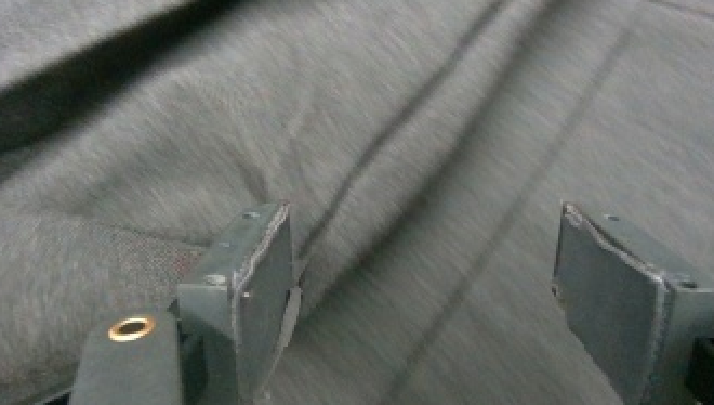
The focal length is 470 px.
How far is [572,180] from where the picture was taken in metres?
0.143

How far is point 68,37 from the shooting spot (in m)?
0.137

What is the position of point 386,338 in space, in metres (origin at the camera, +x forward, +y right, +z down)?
(0.128, 0.008, 0.037)

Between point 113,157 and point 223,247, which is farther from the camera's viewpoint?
point 113,157

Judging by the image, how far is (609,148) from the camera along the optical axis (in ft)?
0.480

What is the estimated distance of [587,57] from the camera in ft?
0.532

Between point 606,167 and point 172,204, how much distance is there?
0.129 metres

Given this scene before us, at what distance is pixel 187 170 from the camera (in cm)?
13.1

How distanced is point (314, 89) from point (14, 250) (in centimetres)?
8.7

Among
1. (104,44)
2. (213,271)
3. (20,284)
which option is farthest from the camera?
(104,44)

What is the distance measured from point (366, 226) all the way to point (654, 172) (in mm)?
91

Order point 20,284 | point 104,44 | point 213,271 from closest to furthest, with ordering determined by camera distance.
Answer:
point 213,271, point 20,284, point 104,44

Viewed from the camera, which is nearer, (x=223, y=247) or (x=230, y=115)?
(x=223, y=247)

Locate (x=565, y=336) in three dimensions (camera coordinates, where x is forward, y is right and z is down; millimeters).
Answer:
(124, 56, 36)

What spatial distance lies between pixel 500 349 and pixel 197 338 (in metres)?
0.085

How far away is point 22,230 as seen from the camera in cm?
12.0

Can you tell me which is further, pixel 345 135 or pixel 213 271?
pixel 345 135

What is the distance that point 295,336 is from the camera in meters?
0.131

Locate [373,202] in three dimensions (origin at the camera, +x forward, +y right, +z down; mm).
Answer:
(132, 5, 0)

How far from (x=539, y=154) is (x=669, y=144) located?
0.042 metres

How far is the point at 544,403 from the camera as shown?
0.385 ft

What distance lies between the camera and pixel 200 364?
0.069 metres

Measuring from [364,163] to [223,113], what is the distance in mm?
44
